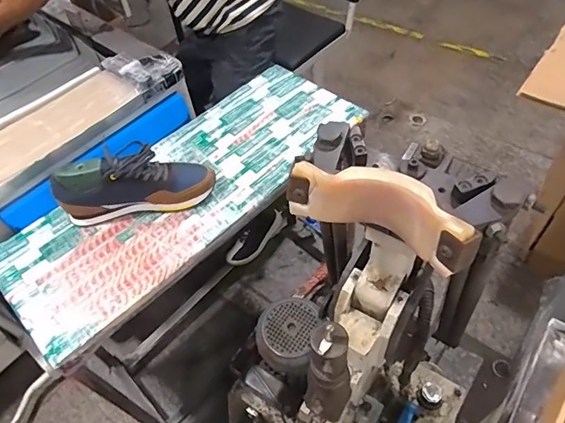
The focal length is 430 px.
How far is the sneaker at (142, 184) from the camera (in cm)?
88.1
